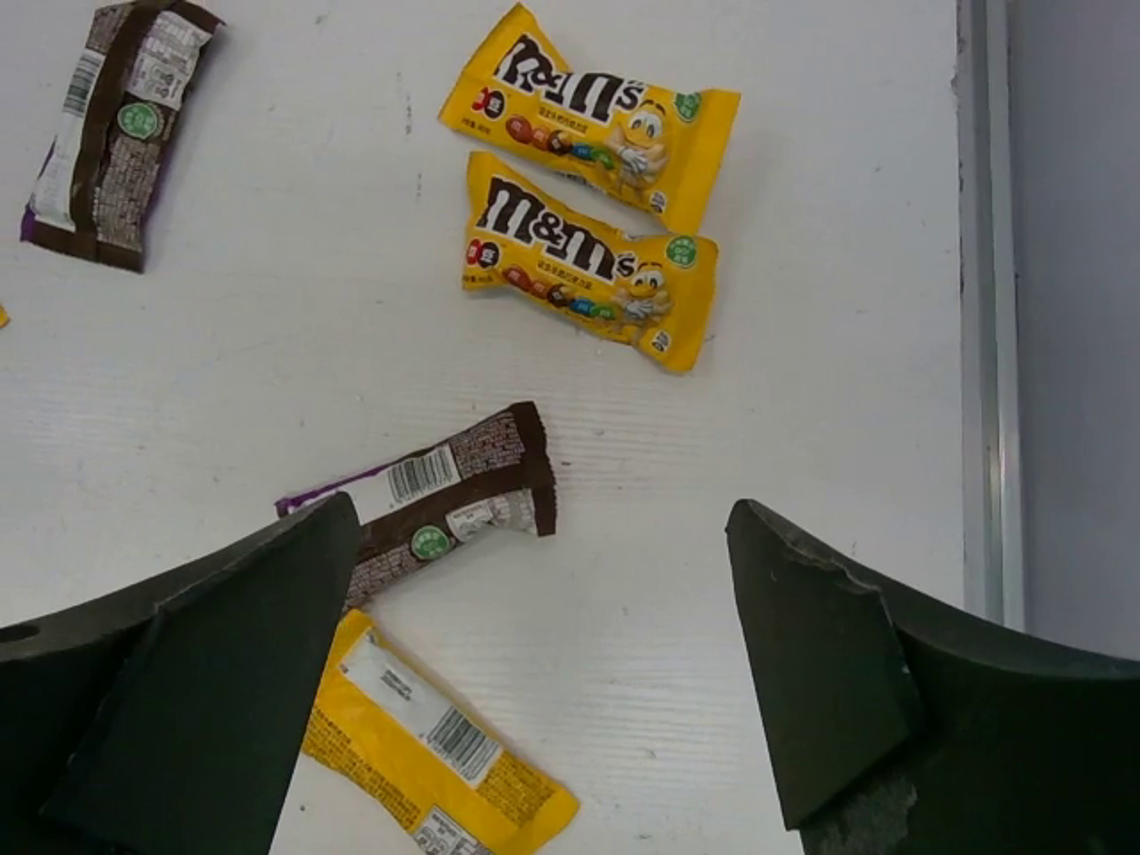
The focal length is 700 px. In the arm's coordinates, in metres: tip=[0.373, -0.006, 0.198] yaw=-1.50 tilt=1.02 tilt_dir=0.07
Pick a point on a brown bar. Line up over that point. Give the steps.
Brown bar: at (437, 508)
Spot straight below the gripper: (556, 525)
Error right in the picture ≈ -0.051 m
Error up in the picture ≈ 0.007 m
Picture right, in the arm's axes = (cos(yaw), sin(yaw)) = (cos(-1.50), sin(-1.50)) = (0.071, -0.997)
Picture up, in the arm's axes = (-sin(yaw), cos(yaw)) = (0.997, 0.071)
Move = error right × picture right + error up × picture up = -0.051 × (0.071, -0.997) + 0.007 × (0.997, 0.071) = (0.003, 0.051) m
Target = tip + move = (0.373, -0.006) + (0.003, 0.051) = (0.376, 0.045) m
Distance to move = √(0.003² + 0.051²) = 0.051 m
Lined up before moving (within 0.02 m)? 0.051 ≥ 0.02, so no
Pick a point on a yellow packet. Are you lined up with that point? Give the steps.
Yellow packet: at (428, 740)
Spot straight below the gripper: (556, 525)
Error right in the picture ≈ -0.054 m
Error up in the picture ≈ -0.092 m
Picture right, in the arm's axes = (cos(yaw), sin(yaw)) = (cos(-1.50), sin(-1.50)) = (0.071, -0.997)
Picture up, in the arm's axes = (-sin(yaw), cos(yaw)) = (0.997, 0.071)
Move = error right × picture right + error up × picture up = -0.054 × (0.071, -0.997) + (-0.092) × (0.997, 0.071) = (-0.096, 0.047) m
Target = tip + move = (0.373, -0.006) + (-0.096, 0.047) = (0.277, 0.041) m
Distance to move = √((-0.096)² + 0.047²) = 0.107 m
Lined up (within 0.02 m)? 0.107 ≥ 0.02, so no
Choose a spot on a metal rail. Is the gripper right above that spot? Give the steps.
Metal rail: at (985, 303)
Spot straight below the gripper: (556, 525)
Error right in the picture ≈ 0.214 m
Error up in the picture ≈ 0.111 m
Picture right, in the arm's axes = (cos(yaw), sin(yaw)) = (cos(-1.50), sin(-1.50)) = (0.071, -0.997)
Picture up, in the arm's axes = (-sin(yaw), cos(yaw)) = (0.997, 0.071)
Move = error right × picture right + error up × picture up = 0.214 × (0.071, -0.997) + 0.111 × (0.997, 0.071) = (0.126, -0.205) m
Target = tip + move = (0.373, -0.006) + (0.126, -0.205) = (0.499, -0.211) m
Distance to move = √(0.126² + (-0.205)²) = 0.241 m
Lined up (within 0.02 m)? 0.241 ≥ 0.02, so no
